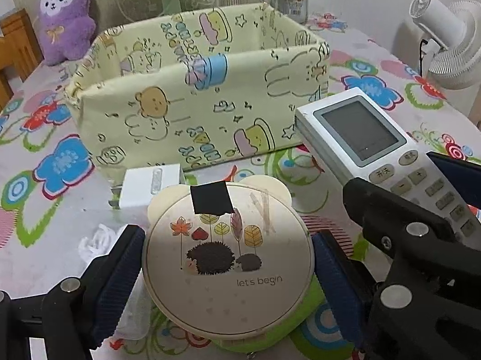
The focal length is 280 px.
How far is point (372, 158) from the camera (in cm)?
11.4
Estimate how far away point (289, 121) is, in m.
0.221
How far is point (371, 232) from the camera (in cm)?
8.4
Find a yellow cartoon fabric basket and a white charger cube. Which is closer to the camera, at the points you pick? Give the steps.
Yellow cartoon fabric basket: at (201, 88), depth ≈ 18.1 cm
White charger cube: at (144, 182), depth ≈ 20.2 cm
Depths: 18.1 < 20.2
Answer: yellow cartoon fabric basket
